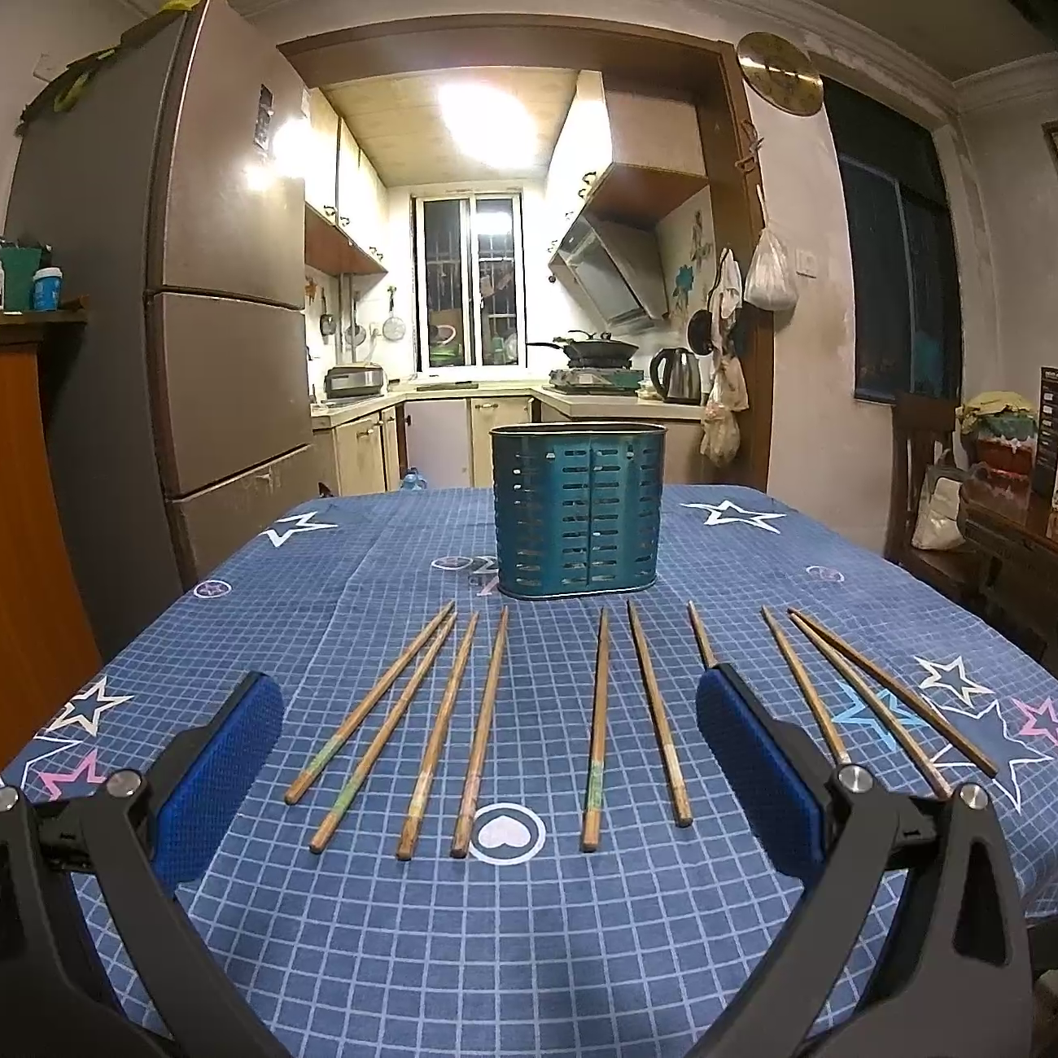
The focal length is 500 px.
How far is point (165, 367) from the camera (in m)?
0.637
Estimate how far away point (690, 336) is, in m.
1.384
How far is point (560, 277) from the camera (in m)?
3.046
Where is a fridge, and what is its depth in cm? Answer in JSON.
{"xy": [177, 405], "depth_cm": 67.7}
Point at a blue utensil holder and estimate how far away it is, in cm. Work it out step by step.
Pixel: (579, 490)
Edge pixels: (577, 422), (583, 593)
Size in the image = sqrt((583 - 577)**2 + (593 - 422)**2) = 171 px
Actual size ~ 14.4 cm
Depth = focal length * actual size / size in the image = 500 * 14.4 / 171 = 42.1 cm
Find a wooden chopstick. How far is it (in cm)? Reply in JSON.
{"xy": [395, 670], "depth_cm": 31.8}
